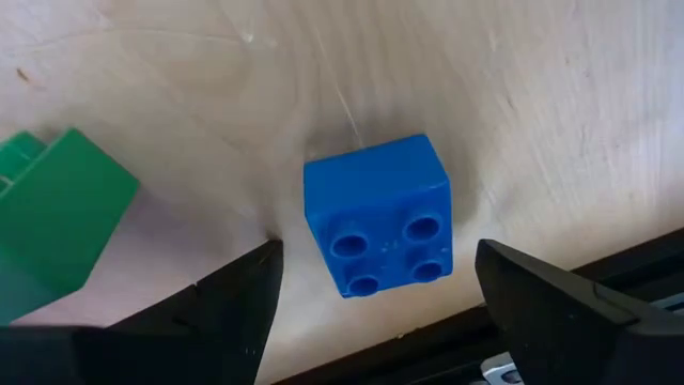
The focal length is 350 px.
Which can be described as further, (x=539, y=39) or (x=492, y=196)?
(x=492, y=196)

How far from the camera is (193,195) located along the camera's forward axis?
9.2 centimetres

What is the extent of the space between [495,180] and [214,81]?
79 mm

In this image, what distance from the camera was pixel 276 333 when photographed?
0.141 m

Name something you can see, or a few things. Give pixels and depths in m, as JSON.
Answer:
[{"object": "small blue studded plastic block", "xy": [381, 214], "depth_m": 0.079}, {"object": "smooth wooden table", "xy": [534, 96], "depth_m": 0.084}]

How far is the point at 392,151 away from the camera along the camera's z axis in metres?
0.086

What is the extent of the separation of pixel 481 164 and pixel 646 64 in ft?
0.142

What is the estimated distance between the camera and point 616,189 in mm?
108

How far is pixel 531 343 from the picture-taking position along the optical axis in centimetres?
7.8

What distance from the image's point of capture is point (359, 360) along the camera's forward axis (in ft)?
0.512

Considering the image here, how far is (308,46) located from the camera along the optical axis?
0.234 feet

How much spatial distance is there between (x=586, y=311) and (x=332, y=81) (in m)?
0.067

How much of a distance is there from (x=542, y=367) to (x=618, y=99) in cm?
6.9

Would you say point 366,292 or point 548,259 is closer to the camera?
point 366,292

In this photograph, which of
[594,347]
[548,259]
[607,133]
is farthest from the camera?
[548,259]

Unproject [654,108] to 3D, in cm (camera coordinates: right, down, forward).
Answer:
(8.2, -2.2, 9.0)

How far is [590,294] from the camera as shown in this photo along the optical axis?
0.068 meters

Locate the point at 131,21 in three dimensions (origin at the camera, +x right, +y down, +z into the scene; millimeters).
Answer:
(-40, -32, 65)
